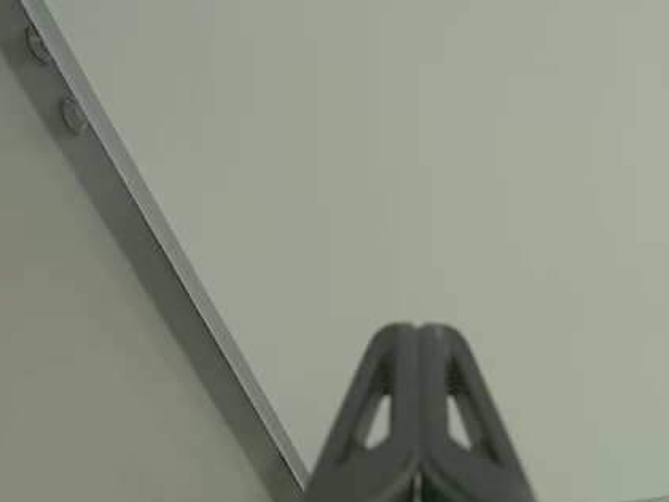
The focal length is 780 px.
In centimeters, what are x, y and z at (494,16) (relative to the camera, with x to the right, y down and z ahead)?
(12.5, -18.2, 60.6)

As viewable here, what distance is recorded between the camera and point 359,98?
666 millimetres

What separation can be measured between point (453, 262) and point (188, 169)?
260 millimetres

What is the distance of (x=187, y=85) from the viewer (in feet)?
2.278

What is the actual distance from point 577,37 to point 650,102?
80mm

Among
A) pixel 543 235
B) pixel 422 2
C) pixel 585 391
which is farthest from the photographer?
pixel 585 391

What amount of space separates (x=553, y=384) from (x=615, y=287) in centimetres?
13.2

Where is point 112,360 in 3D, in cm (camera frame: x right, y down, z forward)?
(-21.6, 10.8, 77.2)

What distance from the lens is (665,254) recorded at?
2.210 feet

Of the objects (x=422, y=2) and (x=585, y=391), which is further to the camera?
(x=585, y=391)

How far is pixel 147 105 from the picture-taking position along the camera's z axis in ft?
2.337

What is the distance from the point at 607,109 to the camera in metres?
0.621

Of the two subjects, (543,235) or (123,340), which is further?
(123,340)

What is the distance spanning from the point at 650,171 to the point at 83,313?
0.530m

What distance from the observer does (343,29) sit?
63.9 cm

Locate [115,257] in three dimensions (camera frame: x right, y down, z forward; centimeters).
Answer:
(-22.3, 0.7, 81.7)

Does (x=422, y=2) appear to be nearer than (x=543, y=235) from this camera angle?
Yes

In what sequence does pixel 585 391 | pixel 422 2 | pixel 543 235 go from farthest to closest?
pixel 585 391 > pixel 543 235 > pixel 422 2

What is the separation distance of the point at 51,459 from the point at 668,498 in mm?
639

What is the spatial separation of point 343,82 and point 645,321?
357 millimetres

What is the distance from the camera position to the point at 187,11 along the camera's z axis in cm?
66.0

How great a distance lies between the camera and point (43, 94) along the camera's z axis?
2.563 feet

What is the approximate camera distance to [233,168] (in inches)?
28.58
